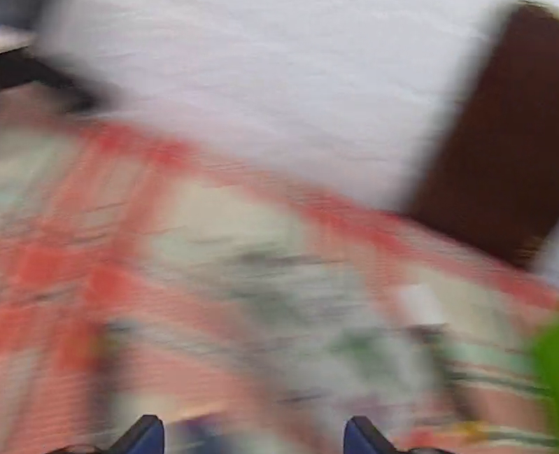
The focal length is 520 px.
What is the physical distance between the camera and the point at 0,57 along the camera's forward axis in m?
0.298

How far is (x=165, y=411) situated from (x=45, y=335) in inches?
2.94

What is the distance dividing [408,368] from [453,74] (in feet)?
0.895

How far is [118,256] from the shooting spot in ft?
1.014

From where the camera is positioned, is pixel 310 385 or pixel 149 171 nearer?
pixel 310 385

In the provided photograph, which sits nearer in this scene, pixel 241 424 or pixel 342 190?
pixel 241 424

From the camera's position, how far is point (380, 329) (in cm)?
29.5

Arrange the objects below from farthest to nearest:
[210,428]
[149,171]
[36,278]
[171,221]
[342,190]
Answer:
1. [342,190]
2. [149,171]
3. [171,221]
4. [36,278]
5. [210,428]

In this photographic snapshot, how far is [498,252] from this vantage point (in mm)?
515

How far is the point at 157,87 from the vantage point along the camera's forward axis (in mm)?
450

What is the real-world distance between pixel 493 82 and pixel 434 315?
212mm

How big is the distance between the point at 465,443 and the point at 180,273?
211 millimetres

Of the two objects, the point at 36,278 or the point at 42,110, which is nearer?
the point at 36,278

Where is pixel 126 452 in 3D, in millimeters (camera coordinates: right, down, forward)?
(-32, 47, 99)

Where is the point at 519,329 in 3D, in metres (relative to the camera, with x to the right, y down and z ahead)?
(0.213, 0.084, 0.420)

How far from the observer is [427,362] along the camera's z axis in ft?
1.106

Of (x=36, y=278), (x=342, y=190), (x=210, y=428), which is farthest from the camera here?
(x=342, y=190)

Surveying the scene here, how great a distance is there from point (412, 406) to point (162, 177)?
9.72 inches

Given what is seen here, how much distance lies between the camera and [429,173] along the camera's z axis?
478 mm

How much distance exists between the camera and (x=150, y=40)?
42.6 centimetres

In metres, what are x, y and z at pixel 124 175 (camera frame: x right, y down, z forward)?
(-0.115, -0.041, 0.379)

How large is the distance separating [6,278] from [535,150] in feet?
1.470

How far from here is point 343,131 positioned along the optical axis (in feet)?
1.547
